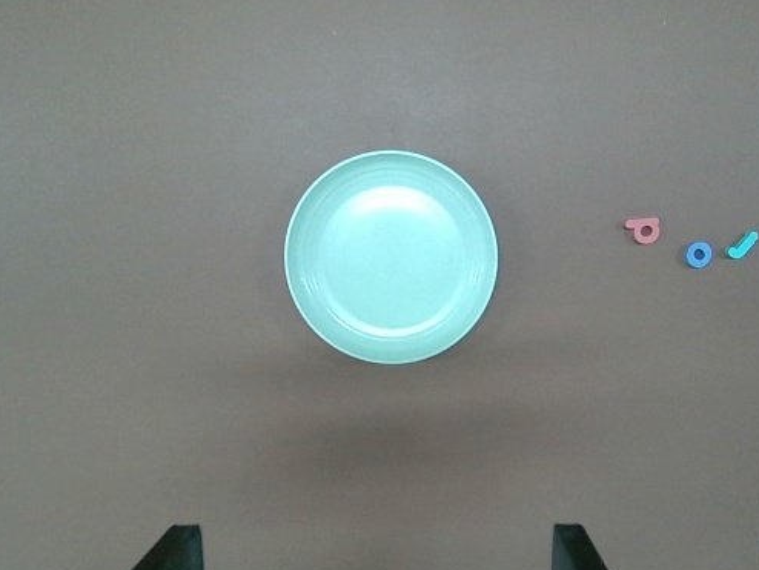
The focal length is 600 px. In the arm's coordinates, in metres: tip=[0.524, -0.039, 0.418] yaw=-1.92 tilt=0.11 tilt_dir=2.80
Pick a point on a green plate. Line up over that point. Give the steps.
Green plate: pixel (389, 238)
Going straight down, the gripper lands at: (405, 295)
Error right in the picture ≈ -0.014 m
Error up in the picture ≈ 0.055 m
Picture right, in the arm's axes = (cos(yaw), sin(yaw)) = (cos(-1.92), sin(-1.92)) = (-0.342, -0.940)
Picture up, in the arm's axes = (-sin(yaw), cos(yaw)) = (0.940, -0.342)
Move = error right × picture right + error up × picture up = -0.014 × (-0.342, -0.940) + 0.055 × (0.940, -0.342) = (0.056, -0.006) m
Goal = tip + move = (0.524, -0.039) + (0.056, -0.006) = (0.580, -0.045) m
Distance to move = √(0.056² + (-0.006)²) = 0.056 m
Lined up before moving (within 0.02 m)? 0.056 ≥ 0.02, so no
